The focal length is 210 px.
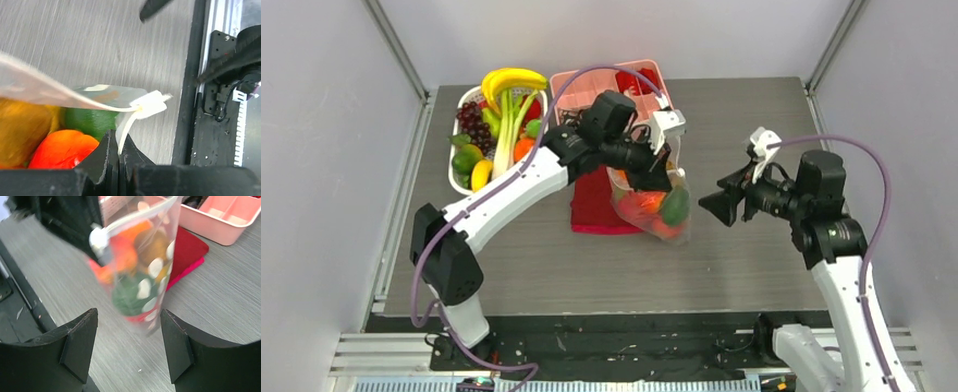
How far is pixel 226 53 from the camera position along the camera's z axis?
1.616 feet

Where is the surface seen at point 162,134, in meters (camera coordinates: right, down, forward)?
(0.063, 0.073, 0.412)

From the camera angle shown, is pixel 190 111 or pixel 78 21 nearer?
pixel 78 21

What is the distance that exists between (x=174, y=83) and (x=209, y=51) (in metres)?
0.124

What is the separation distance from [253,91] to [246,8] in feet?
0.727

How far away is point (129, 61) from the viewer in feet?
1.379

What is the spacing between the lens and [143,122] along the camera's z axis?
1.324ft

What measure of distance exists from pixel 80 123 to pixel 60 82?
180mm

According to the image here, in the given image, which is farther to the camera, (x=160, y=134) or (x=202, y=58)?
(x=202, y=58)

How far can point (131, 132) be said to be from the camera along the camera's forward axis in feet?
1.284

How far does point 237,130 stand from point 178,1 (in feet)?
1.053

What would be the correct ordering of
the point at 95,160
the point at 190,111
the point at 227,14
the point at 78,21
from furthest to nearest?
the point at 227,14 → the point at 190,111 → the point at 78,21 → the point at 95,160

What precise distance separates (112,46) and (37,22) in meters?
0.145

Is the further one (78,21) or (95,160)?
(78,21)

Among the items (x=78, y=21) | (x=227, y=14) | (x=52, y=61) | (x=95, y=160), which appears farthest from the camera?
(x=227, y=14)

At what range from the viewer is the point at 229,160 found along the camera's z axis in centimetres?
44.5

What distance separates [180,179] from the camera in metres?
0.033

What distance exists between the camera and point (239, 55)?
0.432ft

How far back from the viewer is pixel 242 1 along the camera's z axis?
0.555 metres

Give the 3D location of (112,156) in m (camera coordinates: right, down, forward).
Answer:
(-0.008, 0.027, 0.093)

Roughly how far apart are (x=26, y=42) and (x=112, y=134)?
0.316 metres

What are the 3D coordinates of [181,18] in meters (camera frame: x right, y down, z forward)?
(0.115, -0.180, 0.484)

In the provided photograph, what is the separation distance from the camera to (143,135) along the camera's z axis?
1.308ft
